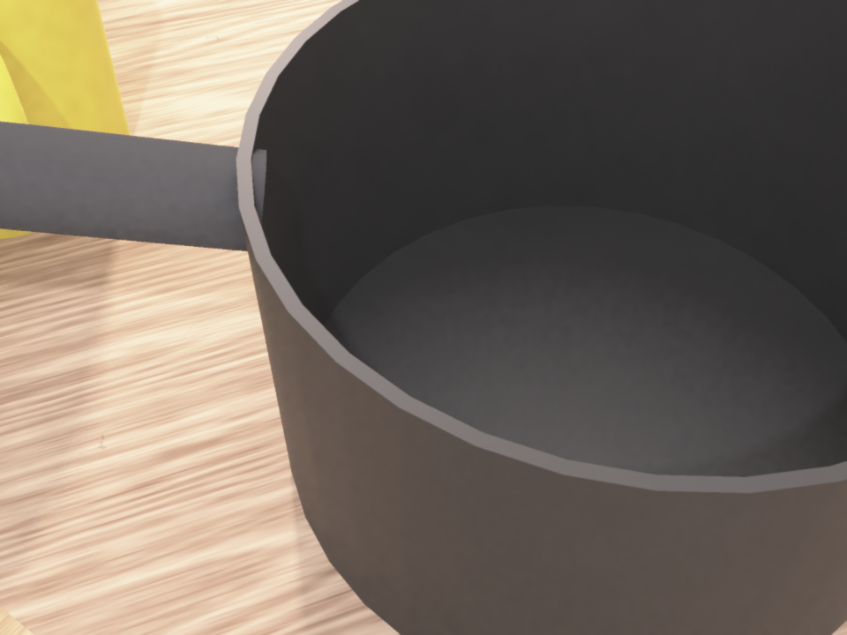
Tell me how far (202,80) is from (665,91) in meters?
0.174

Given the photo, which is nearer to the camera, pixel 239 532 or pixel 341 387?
pixel 341 387

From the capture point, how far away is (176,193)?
0.219 meters

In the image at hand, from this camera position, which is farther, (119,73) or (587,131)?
(119,73)

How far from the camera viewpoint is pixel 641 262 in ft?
1.090

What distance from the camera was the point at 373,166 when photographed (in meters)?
0.302

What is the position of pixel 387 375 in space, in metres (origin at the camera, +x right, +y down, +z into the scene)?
(-0.010, 0.016, 0.302)

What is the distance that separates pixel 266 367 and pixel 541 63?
0.116 m

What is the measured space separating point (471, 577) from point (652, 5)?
16.6 centimetres

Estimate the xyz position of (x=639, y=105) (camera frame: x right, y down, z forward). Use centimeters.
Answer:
(6.3, -6.2, 31.7)

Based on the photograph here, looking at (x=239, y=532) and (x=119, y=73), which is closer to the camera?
(x=239, y=532)

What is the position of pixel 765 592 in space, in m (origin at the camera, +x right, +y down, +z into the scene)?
(0.064, 0.051, 0.204)

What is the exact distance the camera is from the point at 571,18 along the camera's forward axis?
0.298m

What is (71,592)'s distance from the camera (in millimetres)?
263

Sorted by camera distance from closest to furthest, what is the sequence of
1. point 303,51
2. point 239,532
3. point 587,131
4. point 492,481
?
point 492,481 < point 303,51 < point 239,532 < point 587,131

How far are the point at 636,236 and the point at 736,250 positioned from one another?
3.1 cm

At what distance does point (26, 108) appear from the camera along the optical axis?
0.314 metres

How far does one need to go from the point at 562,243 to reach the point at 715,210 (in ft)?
0.155

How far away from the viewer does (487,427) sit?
0.955ft

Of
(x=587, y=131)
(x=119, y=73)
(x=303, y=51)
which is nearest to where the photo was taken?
(x=303, y=51)

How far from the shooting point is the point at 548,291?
324 mm

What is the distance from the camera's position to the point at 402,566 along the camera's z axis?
22.7cm

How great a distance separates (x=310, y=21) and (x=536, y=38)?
147 mm
